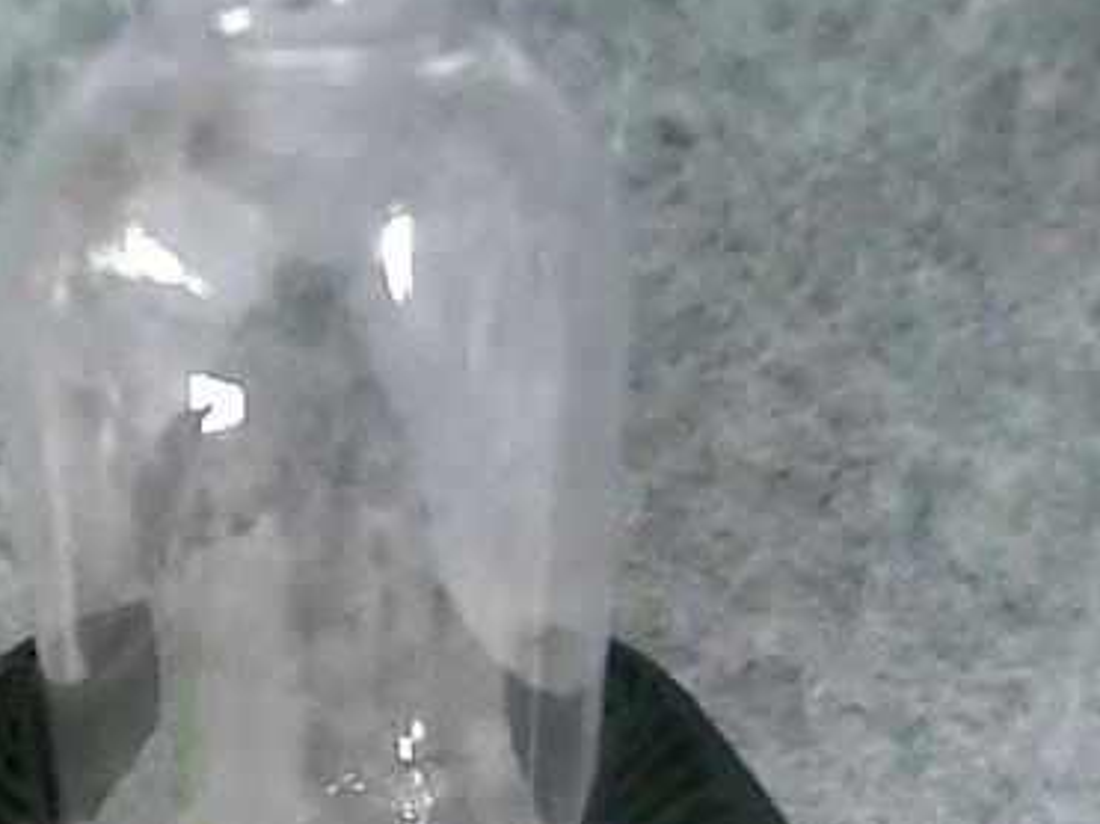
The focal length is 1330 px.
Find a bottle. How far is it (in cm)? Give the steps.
Location: (312, 250)
Opposite edges: (13, 441), (618, 441)
Size in pixels = 618 - 13 = 605 px
True size ~ 5.1 cm
Distance from the camera = focal length * true size / size in pixels = 1330 * 5.1 / 605 = 11.2 cm
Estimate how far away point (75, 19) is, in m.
0.102
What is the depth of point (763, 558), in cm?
12.1
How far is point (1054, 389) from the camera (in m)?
0.114
